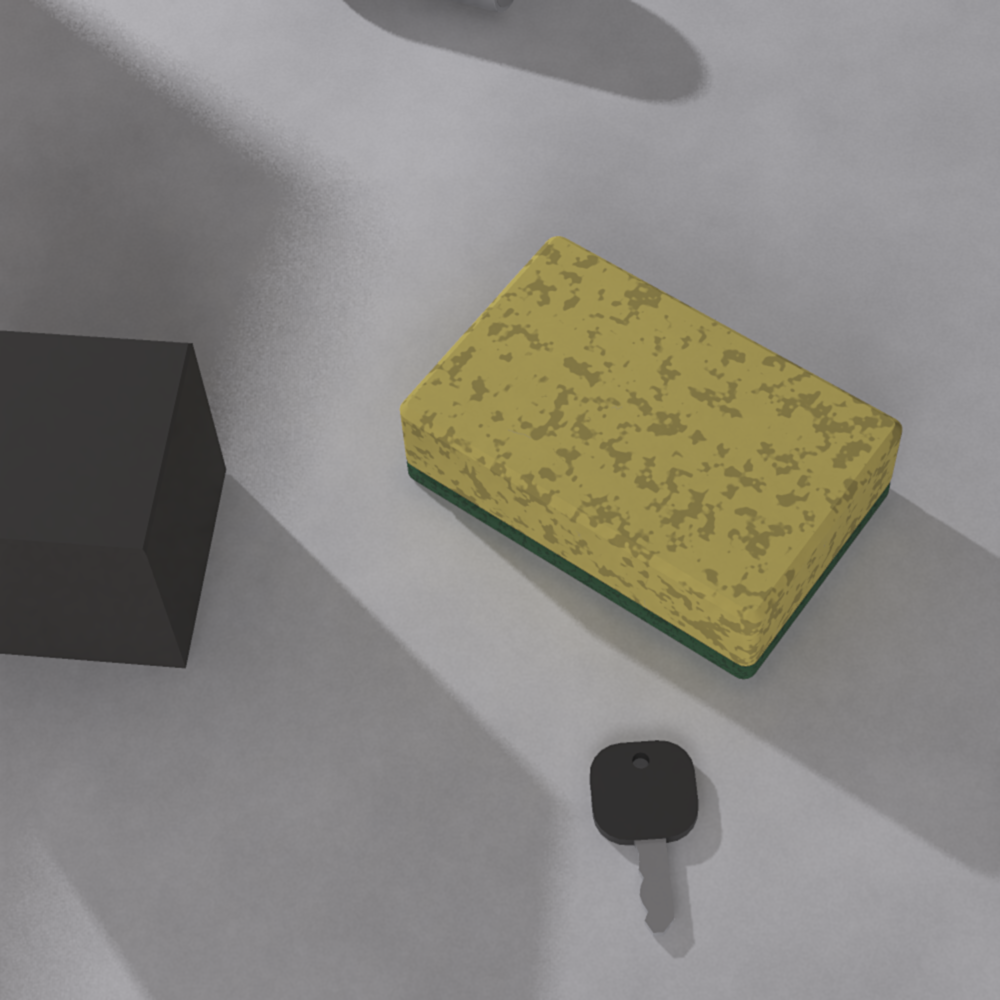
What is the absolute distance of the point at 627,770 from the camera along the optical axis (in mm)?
494

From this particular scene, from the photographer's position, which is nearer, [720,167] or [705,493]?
[705,493]

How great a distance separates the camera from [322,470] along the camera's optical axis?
54.4 cm

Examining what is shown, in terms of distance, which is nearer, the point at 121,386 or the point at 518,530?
the point at 121,386

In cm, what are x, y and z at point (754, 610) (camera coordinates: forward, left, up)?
(48.3, -5.7, -2.5)

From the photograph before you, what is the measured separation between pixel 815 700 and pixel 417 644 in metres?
0.095

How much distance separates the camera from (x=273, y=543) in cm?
53.3

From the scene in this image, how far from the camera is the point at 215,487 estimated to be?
533 millimetres

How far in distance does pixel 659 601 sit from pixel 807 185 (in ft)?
0.476

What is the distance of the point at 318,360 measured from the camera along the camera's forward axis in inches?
22.10

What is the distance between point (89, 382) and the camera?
49.2 cm

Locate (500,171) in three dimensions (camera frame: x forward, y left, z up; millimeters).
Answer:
(593, 0, 91)

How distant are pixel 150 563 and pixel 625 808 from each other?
0.395 ft

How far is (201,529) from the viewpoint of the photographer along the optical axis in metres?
0.520

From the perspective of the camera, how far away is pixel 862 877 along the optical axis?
18.97 inches

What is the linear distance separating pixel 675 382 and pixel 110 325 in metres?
0.156

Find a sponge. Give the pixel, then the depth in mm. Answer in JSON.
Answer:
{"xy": [650, 453], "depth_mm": 506}

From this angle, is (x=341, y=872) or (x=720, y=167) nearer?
(x=341, y=872)
